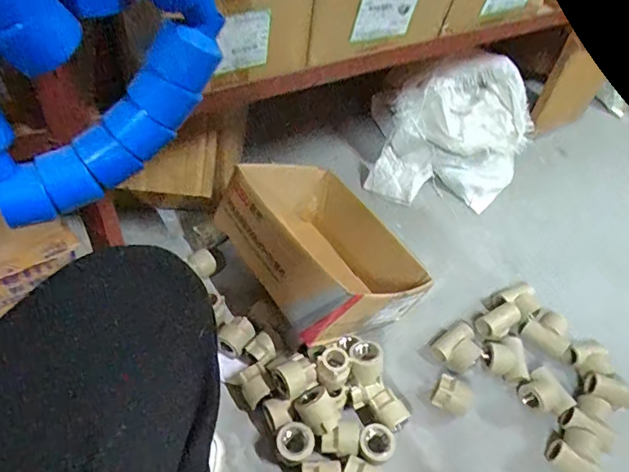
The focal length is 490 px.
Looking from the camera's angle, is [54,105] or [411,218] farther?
[411,218]

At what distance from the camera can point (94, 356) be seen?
30.1 centimetres

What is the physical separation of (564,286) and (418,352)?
0.309 meters

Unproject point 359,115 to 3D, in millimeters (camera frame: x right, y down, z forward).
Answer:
(82, -221, 895)

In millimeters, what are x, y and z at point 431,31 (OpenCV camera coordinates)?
(159, -278, 662)

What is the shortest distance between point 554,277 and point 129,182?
71.8 centimetres

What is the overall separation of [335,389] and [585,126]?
84.7 centimetres

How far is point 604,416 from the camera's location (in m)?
0.673

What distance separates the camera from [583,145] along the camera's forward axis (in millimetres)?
1044

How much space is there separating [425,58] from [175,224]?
498 millimetres

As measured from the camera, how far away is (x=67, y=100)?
478mm

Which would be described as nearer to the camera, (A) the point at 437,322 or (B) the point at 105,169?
(B) the point at 105,169

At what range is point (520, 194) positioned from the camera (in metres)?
0.963

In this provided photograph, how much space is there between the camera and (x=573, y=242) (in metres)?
0.911

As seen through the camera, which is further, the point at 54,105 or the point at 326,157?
the point at 326,157

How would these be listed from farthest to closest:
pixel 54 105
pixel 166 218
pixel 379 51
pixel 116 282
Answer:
pixel 166 218
pixel 379 51
pixel 54 105
pixel 116 282

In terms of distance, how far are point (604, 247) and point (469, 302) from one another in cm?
32.3

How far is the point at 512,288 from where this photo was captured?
0.793 m

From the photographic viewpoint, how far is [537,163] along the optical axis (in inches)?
39.49

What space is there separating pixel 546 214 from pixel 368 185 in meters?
0.350

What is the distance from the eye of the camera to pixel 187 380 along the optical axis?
349mm

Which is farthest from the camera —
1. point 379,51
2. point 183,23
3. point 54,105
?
point 379,51

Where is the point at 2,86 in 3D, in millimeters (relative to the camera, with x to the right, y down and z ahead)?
(-246, -118, 386)
